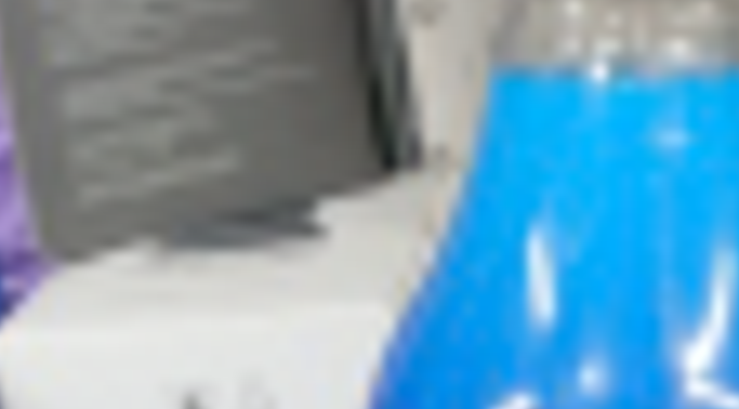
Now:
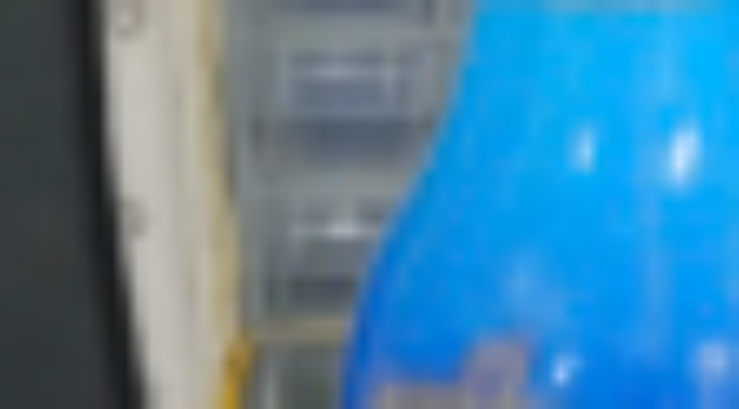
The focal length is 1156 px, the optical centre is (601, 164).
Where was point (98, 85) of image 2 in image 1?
out of view
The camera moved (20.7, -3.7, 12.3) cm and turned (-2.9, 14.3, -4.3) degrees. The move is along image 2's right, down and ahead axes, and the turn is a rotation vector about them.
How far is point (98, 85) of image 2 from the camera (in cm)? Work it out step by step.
In image 1: out of view, so can't triangulate
Estimated depth ≈ 25.8 cm
